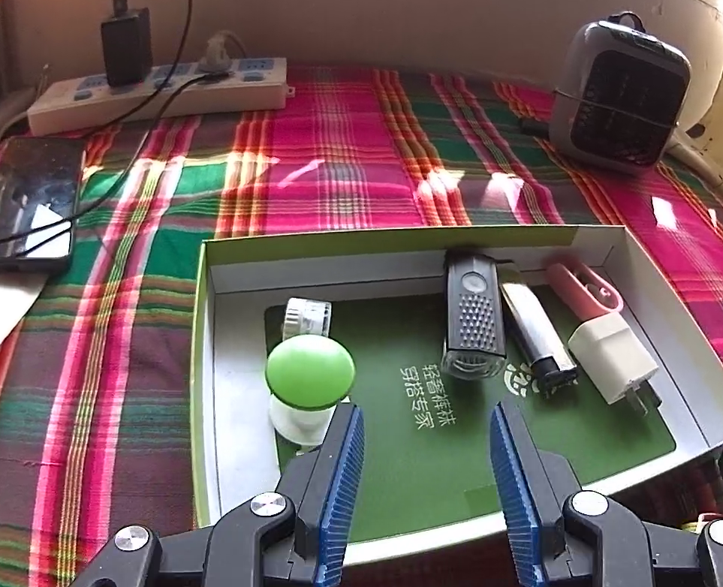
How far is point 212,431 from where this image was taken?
17.2 cm

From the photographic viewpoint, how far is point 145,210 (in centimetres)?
27.7

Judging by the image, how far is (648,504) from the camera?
166 mm

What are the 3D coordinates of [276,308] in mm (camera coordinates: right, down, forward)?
(-42, 8, 228)

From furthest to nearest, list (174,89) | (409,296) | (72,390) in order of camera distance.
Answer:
(174,89) → (409,296) → (72,390)

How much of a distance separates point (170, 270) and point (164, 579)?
19.4 centimetres

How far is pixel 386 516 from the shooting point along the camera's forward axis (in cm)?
16.2

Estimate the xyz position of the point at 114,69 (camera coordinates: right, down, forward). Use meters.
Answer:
(-0.233, -0.201, 0.345)

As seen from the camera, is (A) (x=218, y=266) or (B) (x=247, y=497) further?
(A) (x=218, y=266)

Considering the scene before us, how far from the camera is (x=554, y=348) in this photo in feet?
0.693

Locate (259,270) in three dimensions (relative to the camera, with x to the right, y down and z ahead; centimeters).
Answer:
(-5.1, -1.1, 22.5)

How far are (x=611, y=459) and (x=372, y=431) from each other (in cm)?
11.2

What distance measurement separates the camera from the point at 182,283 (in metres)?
0.235

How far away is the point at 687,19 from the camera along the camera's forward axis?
41.6 cm

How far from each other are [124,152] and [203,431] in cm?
26.8

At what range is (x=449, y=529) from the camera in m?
0.159

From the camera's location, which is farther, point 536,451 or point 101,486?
point 101,486

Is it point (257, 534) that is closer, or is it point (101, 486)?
point (257, 534)

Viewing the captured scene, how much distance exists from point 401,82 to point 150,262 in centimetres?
34.3

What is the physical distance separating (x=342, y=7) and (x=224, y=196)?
0.969 ft

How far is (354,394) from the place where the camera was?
0.654ft

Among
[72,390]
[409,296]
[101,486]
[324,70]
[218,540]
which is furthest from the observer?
[324,70]

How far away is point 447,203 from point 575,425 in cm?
17.1
